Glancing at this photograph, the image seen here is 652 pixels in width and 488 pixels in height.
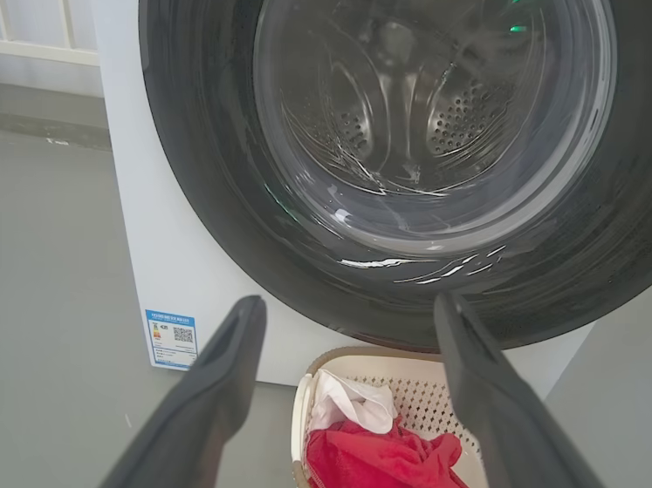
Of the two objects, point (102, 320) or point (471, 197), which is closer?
point (471, 197)

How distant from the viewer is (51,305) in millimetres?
742

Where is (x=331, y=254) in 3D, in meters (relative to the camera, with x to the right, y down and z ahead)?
(0.007, 0.012, 0.459)

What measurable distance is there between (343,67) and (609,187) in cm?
27.6

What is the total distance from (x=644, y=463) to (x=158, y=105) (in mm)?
794

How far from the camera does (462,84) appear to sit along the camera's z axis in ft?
1.331

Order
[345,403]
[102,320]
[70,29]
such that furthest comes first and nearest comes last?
[70,29]
[102,320]
[345,403]

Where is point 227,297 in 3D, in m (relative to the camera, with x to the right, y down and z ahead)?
(-0.122, 0.068, 0.542)

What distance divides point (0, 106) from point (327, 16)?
4.054 ft

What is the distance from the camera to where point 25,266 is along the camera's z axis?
0.815m

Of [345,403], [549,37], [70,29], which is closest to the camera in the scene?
[549,37]

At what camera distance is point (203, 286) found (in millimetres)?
537

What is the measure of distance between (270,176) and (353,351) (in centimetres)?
25.4

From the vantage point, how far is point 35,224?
0.919 metres

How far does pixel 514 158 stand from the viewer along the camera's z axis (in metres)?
0.427

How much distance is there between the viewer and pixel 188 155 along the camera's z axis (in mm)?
405

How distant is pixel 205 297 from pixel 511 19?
1.492 ft

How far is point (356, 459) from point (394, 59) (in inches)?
16.38

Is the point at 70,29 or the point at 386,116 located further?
the point at 70,29

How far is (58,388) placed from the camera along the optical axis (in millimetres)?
616

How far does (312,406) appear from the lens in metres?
0.505

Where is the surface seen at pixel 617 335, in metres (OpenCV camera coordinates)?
(0.600, 0.189, 0.833)

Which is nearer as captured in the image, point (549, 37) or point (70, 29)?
point (549, 37)
